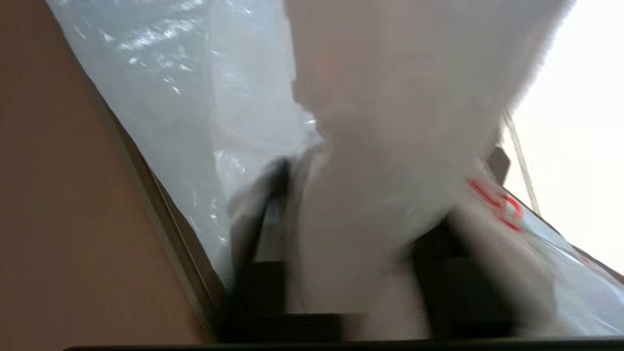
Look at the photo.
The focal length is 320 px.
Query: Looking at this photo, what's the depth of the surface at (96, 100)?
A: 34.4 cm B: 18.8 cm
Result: A
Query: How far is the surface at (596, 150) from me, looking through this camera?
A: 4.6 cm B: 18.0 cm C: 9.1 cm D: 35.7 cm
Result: B
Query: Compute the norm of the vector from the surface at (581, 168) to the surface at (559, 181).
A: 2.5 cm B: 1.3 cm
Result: B
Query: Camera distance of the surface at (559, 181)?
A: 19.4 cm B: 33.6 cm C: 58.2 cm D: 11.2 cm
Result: A
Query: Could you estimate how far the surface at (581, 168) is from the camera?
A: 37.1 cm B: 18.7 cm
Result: B
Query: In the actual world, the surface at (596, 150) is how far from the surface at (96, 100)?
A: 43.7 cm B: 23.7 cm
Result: A
